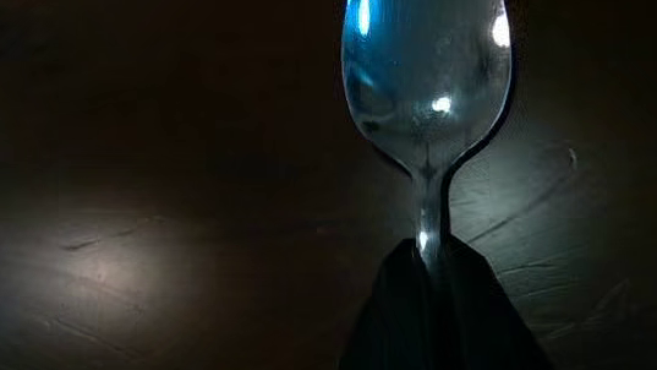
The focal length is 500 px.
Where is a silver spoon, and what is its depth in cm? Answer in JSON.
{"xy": [427, 32], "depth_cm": 10.7}
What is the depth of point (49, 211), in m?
0.162
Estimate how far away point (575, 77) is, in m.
0.114
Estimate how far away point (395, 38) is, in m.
0.109
